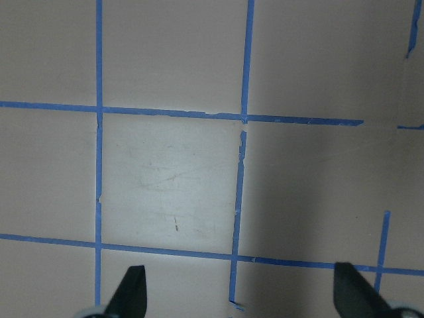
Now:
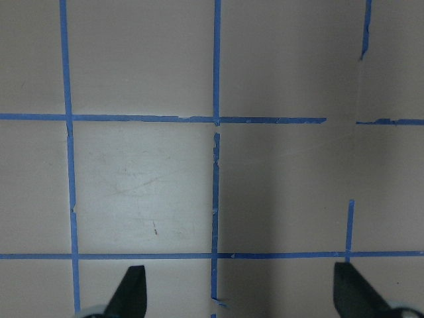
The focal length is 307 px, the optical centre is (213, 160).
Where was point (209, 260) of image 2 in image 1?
[229, 261]
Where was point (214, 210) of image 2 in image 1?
[236, 210]
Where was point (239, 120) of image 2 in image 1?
[268, 119]
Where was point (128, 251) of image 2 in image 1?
[149, 245]
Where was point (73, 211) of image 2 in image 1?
[99, 201]
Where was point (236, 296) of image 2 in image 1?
[255, 302]
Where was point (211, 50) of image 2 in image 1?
[242, 45]
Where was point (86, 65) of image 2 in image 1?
[118, 58]
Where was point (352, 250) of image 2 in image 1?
[384, 265]
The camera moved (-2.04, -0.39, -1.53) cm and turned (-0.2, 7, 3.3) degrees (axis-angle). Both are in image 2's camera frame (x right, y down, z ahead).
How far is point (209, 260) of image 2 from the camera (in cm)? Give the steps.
Same point in image 1: (229, 261)
Lens distortion: small
With the camera's turn undone = (229, 261) rotated by (0.2, -7, -3.3) degrees = (197, 260)
Shift in x = 197 - 209 = -12 px
Pixels from centre = 197 - 213 = -16 px
Depth = (focal length * move right - pixels from centre * move ahead) / shift = (307 * (-2.04) - (-16) * (-1.53)) / (-12) = (-626.28 - 24.48) / (-12) = -650.76 / (-12) = 54.2 cm
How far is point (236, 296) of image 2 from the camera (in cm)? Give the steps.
Same point in image 1: (255, 302)
Lens distortion: small
With the camera's turn undone = (255, 302) rotated by (0.2, -7, -3.3) degrees = (225, 298)
Shift in x = 225 - 236 = -11 px
Pixels from centre = 225 - 213 = 12 px
Depth = (focal length * move right - pixels from centre * move ahead) / shift = (307 * (-2.04) - 12 * (-1.53)) / (-11) = (-626.28 - (-18.36)) / (-11) = -607.92 / (-11) = 55.3 cm
